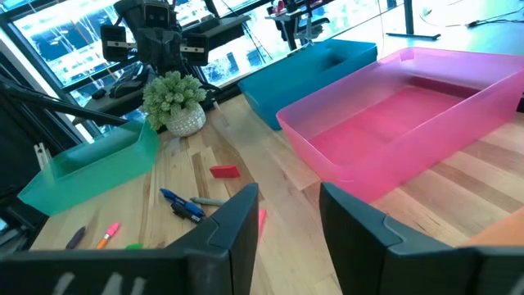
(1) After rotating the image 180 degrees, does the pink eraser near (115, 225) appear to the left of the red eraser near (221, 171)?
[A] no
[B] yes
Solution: A
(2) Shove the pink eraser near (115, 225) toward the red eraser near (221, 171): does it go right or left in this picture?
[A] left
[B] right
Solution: B
